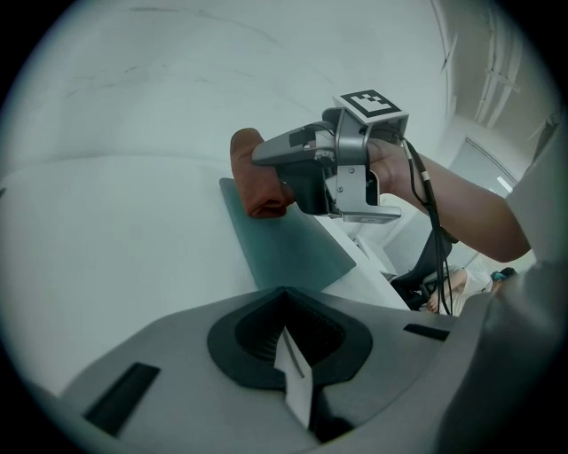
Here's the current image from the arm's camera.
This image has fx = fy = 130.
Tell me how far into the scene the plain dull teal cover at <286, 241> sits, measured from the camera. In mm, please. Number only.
167
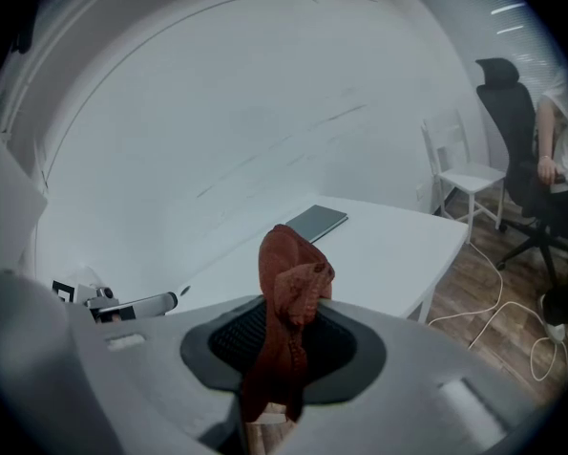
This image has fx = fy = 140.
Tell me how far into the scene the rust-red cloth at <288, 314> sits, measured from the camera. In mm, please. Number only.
90
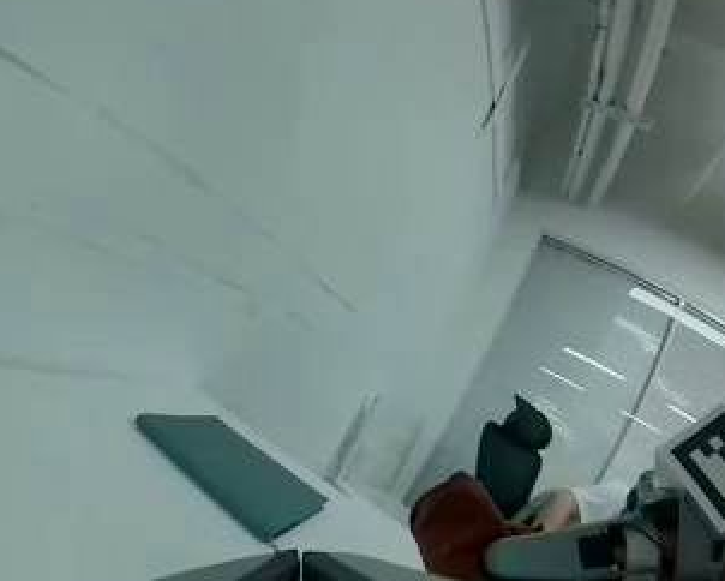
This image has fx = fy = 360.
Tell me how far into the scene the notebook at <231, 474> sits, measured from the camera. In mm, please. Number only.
354
